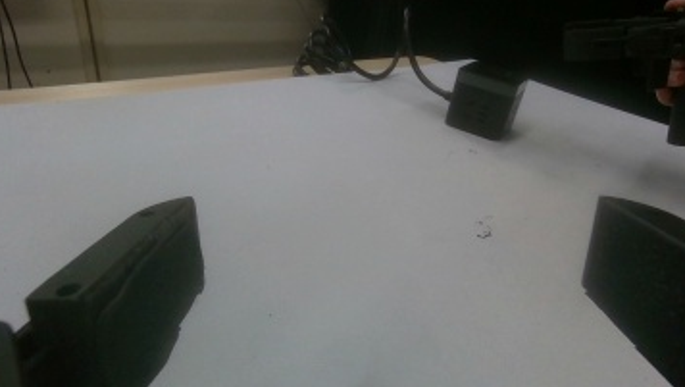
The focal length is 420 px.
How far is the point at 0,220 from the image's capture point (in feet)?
0.714

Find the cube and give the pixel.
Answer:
[485, 101]

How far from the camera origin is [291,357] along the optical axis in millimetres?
172

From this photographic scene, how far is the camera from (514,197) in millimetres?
314

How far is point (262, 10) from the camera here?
1.605 meters

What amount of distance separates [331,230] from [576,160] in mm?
275

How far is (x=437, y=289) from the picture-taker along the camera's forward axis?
0.217 meters

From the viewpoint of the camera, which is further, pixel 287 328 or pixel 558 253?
pixel 558 253

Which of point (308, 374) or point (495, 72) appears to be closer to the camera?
point (308, 374)

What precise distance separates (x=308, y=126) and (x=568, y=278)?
0.234m

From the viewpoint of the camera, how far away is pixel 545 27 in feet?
2.529

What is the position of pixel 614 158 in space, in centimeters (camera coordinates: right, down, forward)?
(27.1, -3.5, 40.8)

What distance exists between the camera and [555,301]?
22.2 centimetres

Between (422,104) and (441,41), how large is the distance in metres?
0.622

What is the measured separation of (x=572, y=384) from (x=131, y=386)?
0.182m

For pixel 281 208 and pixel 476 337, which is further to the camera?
pixel 281 208

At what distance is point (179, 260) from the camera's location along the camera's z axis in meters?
0.081

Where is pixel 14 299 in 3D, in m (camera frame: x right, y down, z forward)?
(-0.138, 0.045, 0.178)
